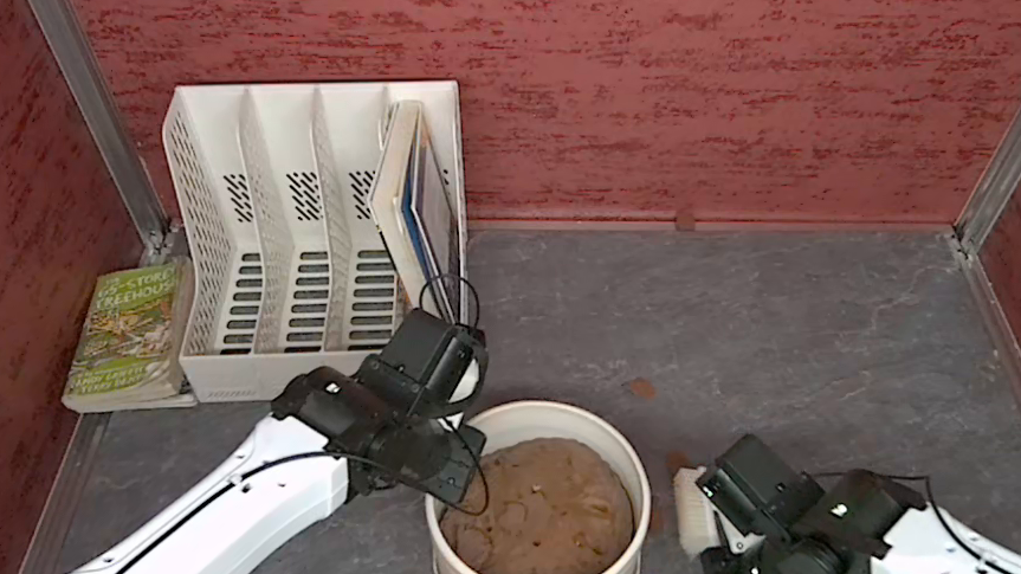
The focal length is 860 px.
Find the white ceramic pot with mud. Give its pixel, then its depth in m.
(538, 552), 0.808 m
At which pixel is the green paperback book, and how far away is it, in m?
(130, 354), 1.044 m
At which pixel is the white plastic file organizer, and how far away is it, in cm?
(283, 268), 117.6 cm
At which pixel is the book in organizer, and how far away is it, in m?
(415, 207), 0.910 m
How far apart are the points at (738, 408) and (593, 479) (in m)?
0.28
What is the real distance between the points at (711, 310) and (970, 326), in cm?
34.2
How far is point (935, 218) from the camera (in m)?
1.27
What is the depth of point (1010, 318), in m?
1.20
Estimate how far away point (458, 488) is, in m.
0.73
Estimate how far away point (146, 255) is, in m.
1.27
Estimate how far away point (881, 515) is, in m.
0.58
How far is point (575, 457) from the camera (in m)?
0.86
